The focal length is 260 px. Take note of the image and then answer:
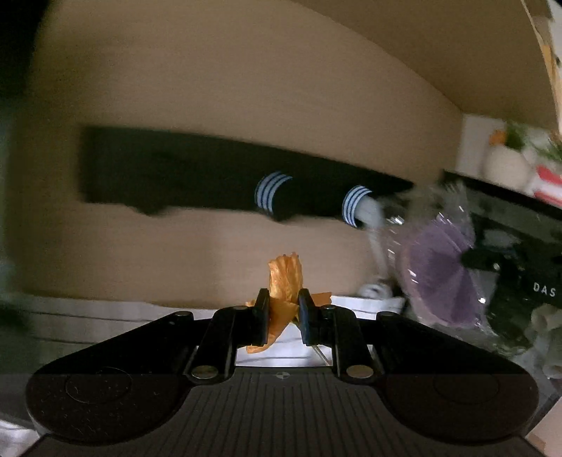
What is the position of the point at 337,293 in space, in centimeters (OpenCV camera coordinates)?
(9.8, 10.1, 44.4)

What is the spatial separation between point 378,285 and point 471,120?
1.400 feet

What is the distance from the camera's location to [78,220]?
0.752 ft

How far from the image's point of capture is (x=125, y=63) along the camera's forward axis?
0.190 meters

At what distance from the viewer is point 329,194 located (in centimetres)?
34.9

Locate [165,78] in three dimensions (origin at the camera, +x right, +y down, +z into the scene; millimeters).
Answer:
(-118, -160, 216)

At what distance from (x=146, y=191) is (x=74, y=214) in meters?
0.092

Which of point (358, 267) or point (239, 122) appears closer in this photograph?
point (239, 122)

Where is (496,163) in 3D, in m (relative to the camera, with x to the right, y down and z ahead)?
(0.395, -0.132, 0.348)

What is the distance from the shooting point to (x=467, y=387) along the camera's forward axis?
4.4 centimetres

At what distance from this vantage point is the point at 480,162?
0.413 metres

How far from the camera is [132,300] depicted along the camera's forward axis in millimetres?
292

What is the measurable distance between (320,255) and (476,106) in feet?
1.486

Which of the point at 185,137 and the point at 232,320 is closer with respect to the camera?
the point at 232,320

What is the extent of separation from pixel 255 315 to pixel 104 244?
244 millimetres

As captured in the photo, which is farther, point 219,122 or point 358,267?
point 358,267

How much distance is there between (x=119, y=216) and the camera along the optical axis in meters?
0.252

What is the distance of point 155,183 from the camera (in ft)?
0.828

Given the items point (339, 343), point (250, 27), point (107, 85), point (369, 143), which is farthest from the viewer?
point (369, 143)

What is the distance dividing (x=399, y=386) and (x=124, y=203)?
0.285 metres

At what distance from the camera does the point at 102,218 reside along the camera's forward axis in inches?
9.57

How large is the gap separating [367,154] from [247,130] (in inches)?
7.34

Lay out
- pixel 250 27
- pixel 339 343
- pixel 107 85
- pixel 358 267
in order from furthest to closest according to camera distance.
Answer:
pixel 358 267 → pixel 250 27 → pixel 107 85 → pixel 339 343
